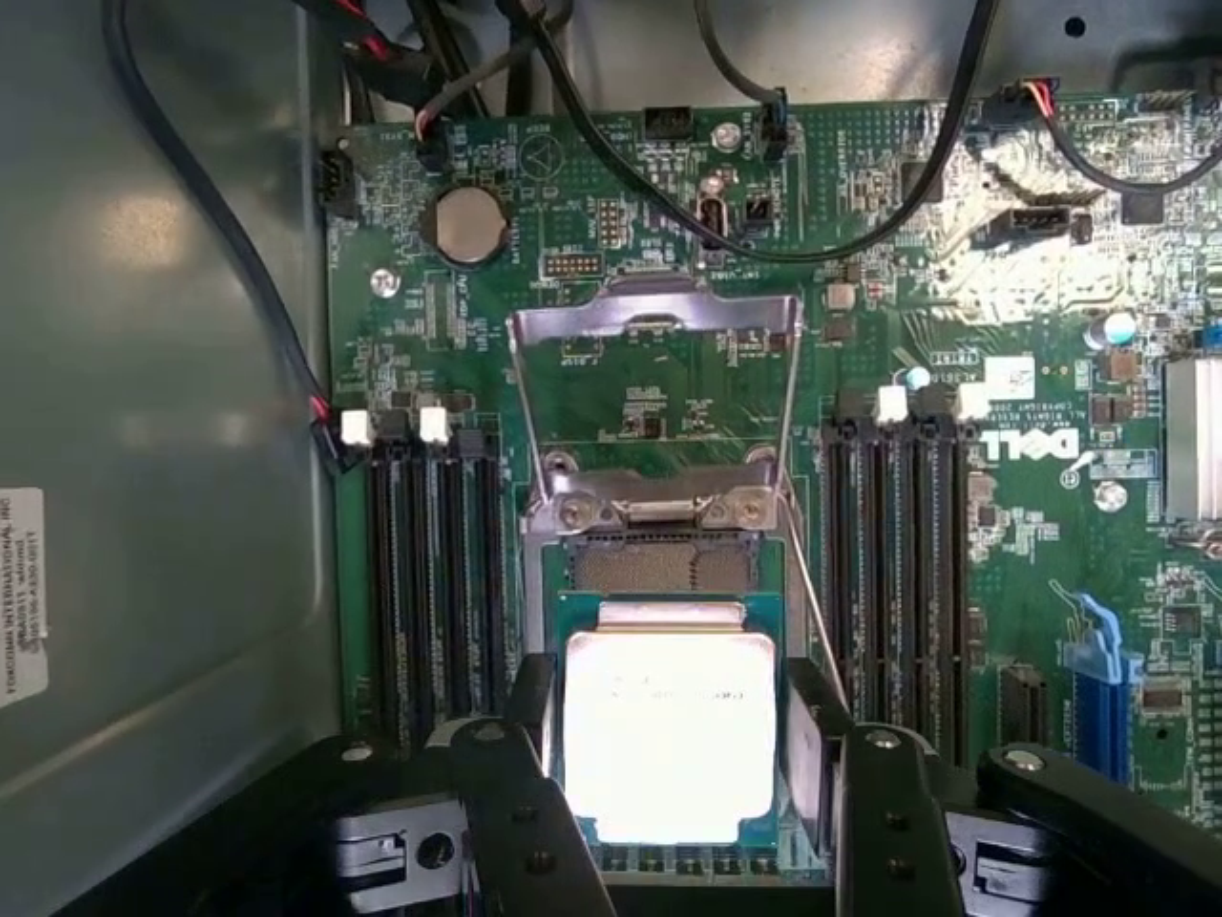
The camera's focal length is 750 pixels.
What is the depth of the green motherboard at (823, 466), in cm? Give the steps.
True size: about 21.8 cm
Edge pixels: (363, 466), (1196, 466)
Apparent size = 1196 - 363 = 833 px
Distance = focal length * true size / apparent size = 750 * 21.8 / 833 = 19.6 cm
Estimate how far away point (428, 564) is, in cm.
20.7
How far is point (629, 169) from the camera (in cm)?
17.6
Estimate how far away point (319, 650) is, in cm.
20.3
